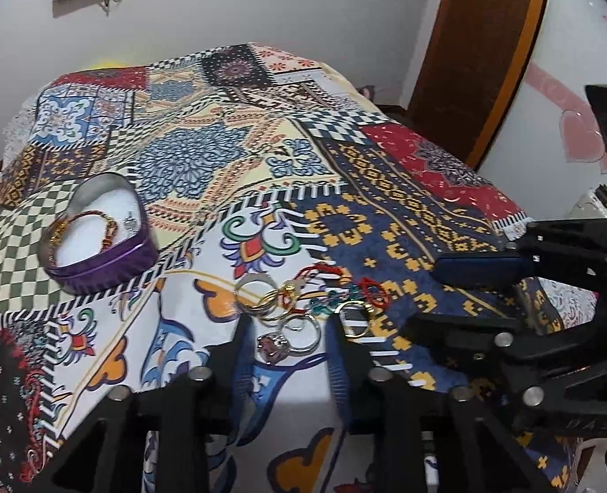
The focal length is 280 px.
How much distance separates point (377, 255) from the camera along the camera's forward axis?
6.14 inches

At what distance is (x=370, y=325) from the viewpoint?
12.5 centimetres

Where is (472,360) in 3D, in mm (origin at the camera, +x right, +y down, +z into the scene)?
(69, 45, 89)

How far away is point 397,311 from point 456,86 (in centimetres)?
199.1

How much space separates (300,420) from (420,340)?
2.52 inches

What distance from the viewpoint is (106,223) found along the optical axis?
16.8 cm

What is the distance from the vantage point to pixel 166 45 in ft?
2.986

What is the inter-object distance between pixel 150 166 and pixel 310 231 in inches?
7.18

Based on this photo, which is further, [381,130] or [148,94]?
[148,94]

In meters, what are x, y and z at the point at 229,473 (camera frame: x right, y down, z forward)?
(-0.026, 0.083, 0.072)

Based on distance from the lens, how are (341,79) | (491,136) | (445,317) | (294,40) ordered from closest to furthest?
(445,317) < (341,79) < (491,136) < (294,40)

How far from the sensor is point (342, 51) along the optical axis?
1.388m

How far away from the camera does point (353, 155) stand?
260mm

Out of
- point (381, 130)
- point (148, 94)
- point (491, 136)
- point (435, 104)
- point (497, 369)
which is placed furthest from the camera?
point (435, 104)

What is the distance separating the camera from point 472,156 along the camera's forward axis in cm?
103.8

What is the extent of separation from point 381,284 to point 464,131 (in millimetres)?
1883

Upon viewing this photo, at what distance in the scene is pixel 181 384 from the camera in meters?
0.068

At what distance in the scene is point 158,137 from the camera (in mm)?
267

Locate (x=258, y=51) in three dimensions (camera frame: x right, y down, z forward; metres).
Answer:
(-0.112, -0.514, 0.582)

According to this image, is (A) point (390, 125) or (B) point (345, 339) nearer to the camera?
(B) point (345, 339)

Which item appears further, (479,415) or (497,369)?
(497,369)

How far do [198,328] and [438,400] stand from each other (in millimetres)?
106

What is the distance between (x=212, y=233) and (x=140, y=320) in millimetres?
74
